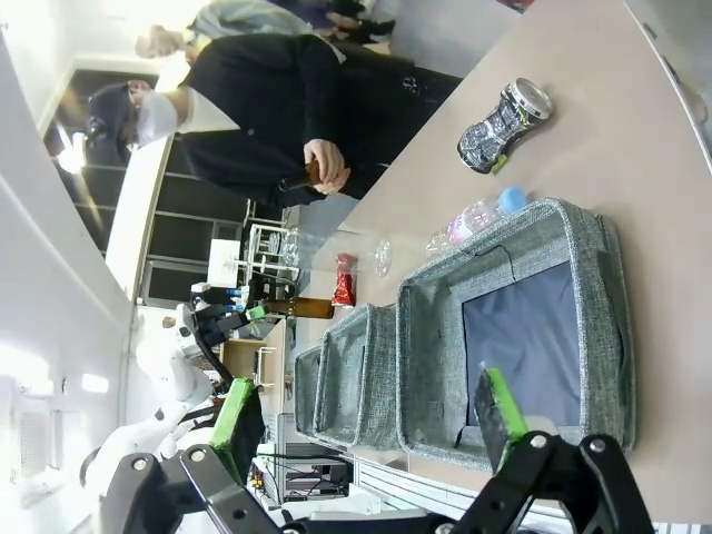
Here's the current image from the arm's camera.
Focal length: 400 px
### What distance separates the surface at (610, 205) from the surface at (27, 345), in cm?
about 322.0 centimetres

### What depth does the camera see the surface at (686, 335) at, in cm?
about 23.6 centimetres

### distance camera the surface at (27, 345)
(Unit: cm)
about 215.9 centimetres

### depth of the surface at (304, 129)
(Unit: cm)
about 89.9 centimetres

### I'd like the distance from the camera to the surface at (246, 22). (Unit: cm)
about 136.8 centimetres

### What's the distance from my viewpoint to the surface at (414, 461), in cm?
about 59.4 centimetres

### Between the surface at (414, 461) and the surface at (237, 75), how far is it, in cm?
about 89.5 centimetres

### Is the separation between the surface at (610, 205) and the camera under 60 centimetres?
yes

